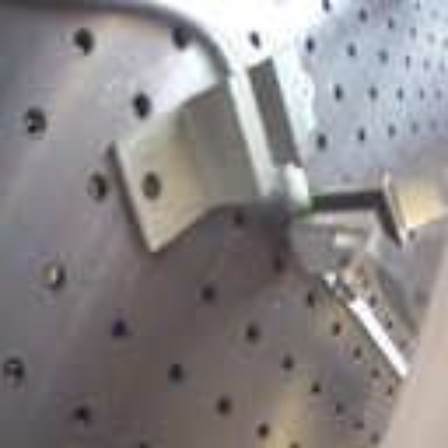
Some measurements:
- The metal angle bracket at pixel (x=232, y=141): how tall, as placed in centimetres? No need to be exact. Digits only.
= 3
